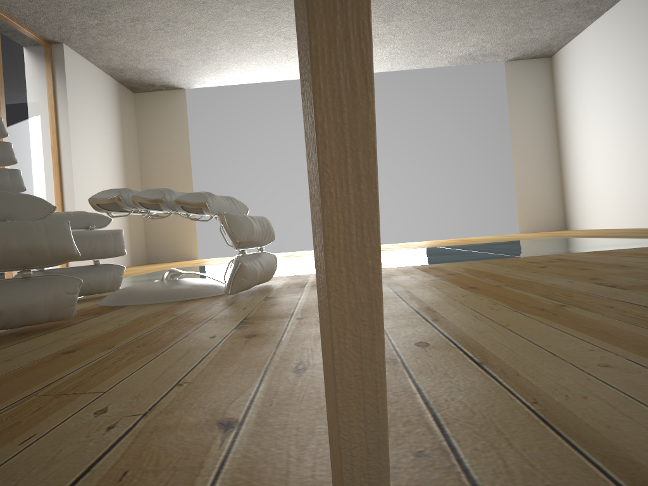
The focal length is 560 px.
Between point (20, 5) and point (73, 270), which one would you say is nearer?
point (73, 270)

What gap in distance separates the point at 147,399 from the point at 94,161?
633 cm

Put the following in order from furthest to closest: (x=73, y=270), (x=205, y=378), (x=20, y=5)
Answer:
(x=20, y=5) > (x=73, y=270) > (x=205, y=378)

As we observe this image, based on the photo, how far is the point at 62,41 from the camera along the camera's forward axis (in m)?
5.89

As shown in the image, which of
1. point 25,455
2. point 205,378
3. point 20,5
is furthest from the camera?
point 20,5

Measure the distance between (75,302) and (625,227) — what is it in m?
6.22

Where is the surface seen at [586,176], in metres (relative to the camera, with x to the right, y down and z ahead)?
(3.34, -0.64, 7.14)

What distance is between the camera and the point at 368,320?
11.6 inches

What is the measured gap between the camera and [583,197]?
7266mm

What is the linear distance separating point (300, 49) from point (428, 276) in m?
1.98

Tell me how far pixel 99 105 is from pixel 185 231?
2.10 meters

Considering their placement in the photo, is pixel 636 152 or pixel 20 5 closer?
pixel 20 5

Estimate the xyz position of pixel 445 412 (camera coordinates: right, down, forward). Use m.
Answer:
(0.13, 0.19, 0.58)

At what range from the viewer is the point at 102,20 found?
5.45 metres

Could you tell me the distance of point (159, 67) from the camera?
698cm

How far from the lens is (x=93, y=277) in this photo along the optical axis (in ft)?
8.02

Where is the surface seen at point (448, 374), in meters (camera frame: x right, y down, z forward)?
(0.16, 0.19, 0.73)

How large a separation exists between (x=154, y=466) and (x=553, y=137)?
8.29 metres

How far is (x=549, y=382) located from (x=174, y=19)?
18.5 feet

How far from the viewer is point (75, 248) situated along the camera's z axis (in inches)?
63.4

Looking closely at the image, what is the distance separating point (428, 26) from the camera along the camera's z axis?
20.7 ft

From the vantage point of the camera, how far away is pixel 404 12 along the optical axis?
587 centimetres
